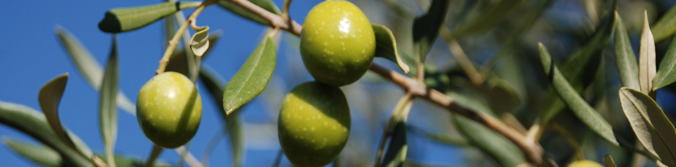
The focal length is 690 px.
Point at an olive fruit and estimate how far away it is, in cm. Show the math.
Location: (169, 110)
Edges: (167, 72), (170, 147)
Size in the image = sqrt((170 - 167)**2 + (147 - 72)**2) = 75 px
Physical size ~ 2.2 cm
Distance = focal length * physical size / size in the image = 690 * 2.2 / 75 = 20.2 cm
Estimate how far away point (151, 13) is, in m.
0.216
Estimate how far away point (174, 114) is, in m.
0.197
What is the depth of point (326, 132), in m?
0.196
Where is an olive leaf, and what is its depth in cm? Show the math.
Location: (574, 100)
Edges: (538, 44), (613, 144)
Size in the image = sqrt((613 - 538)**2 + (144 - 44)**2) = 125 px
Physical size ~ 3.7 cm
Distance = focal length * physical size / size in the image = 690 * 3.7 / 125 = 20.4 cm
